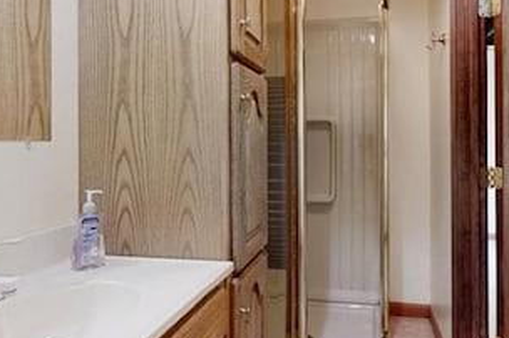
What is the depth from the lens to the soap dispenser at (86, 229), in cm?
122.9
